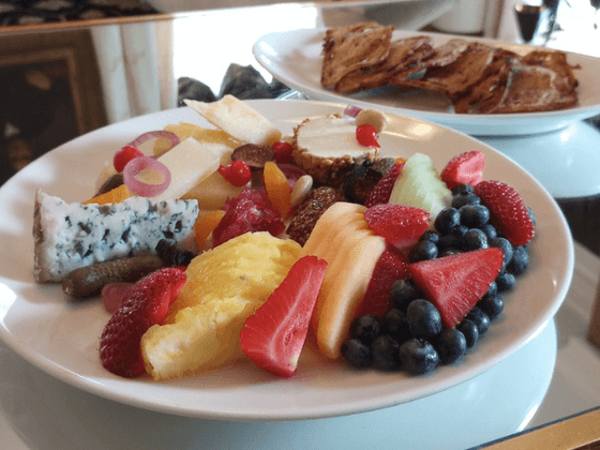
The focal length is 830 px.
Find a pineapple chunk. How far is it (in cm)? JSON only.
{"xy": [216, 304], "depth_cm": 28.8}
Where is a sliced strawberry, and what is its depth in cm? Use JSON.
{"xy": [284, 319], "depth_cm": 27.7}
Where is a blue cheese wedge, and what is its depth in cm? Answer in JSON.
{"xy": [102, 231], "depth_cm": 33.6}
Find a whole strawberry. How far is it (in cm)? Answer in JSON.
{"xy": [138, 320], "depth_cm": 28.4}
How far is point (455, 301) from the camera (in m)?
0.29
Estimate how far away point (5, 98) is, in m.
0.49
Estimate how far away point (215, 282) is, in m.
0.30
